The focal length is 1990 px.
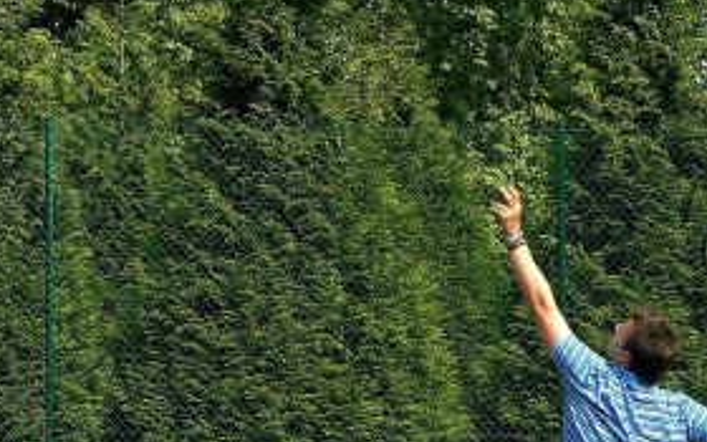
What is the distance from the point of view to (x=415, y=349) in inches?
512

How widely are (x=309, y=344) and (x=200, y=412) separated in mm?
827

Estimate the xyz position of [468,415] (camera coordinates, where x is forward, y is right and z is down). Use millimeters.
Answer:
(13097, 756, 1280)

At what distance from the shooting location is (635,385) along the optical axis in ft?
22.3

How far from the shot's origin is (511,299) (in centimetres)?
1331

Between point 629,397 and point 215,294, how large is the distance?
6.32 metres

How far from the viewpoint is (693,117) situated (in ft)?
45.2

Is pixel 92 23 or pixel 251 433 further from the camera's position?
pixel 92 23

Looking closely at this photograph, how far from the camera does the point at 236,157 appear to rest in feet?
42.5

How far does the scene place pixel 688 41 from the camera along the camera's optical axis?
13.9 m

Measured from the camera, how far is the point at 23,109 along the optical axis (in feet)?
43.9

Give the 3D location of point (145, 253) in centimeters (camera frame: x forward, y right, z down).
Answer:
(1303, -137, 21)

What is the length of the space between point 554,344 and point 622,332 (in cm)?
24

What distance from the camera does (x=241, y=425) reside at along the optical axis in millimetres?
12686

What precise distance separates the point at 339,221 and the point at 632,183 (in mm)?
1899

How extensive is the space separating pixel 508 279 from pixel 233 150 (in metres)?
2.07

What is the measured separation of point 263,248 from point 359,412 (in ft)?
4.02

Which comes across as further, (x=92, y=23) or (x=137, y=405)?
(x=92, y=23)

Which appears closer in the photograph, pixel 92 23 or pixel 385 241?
pixel 385 241

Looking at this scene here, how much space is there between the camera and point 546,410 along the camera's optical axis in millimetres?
12983

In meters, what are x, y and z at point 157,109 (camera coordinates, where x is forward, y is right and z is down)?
(15.52, -1.53, -0.87)
